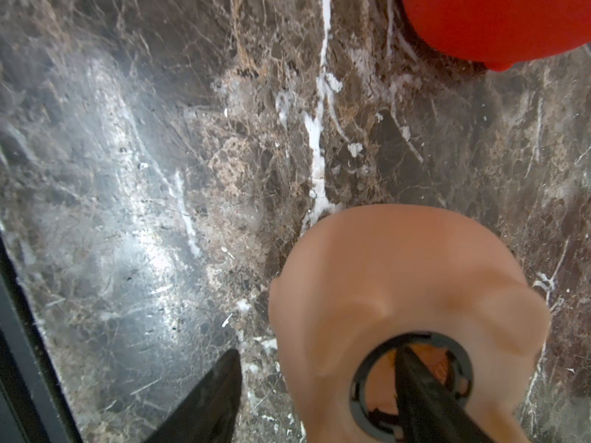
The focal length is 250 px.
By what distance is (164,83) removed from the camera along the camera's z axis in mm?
135

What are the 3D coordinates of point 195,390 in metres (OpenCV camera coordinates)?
(-0.029, 0.046, 0.076)

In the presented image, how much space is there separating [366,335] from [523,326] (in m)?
0.047

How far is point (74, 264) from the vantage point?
0.468 ft

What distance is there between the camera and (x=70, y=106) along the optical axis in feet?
0.426

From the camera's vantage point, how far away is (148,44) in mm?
131

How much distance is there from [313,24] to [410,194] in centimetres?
11.9

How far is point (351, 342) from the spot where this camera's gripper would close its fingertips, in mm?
26

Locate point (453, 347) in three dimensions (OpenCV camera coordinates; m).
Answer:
(0.053, 0.039, 0.078)

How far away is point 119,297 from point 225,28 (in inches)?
5.91

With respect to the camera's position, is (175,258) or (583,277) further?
(583,277)

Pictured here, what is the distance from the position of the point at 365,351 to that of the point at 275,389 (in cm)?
13.2

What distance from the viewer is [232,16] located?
0.135 meters

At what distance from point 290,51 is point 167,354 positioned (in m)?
0.185

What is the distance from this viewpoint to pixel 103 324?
0.495 ft

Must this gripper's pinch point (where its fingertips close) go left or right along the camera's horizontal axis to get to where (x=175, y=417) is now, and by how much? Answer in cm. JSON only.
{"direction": "left", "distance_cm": 4.0}

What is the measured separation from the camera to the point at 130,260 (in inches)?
5.80

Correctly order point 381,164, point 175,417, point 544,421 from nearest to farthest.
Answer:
point 175,417, point 381,164, point 544,421

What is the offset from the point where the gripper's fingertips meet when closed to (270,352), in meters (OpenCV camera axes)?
(-0.025, 0.034, 0.080)

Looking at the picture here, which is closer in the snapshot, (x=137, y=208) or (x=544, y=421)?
(x=137, y=208)

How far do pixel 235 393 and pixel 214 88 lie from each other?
136mm

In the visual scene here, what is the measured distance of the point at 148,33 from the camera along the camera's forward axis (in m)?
0.130

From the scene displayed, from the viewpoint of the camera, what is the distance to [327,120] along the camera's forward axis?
15.4 cm

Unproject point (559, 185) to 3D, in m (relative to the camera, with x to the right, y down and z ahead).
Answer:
(0.239, -0.030, 0.204)

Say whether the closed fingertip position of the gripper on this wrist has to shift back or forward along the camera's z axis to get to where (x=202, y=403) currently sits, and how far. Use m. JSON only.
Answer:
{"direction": "back", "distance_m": 0.025}

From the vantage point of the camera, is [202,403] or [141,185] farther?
[141,185]

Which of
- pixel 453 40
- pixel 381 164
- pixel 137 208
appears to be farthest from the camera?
pixel 381 164
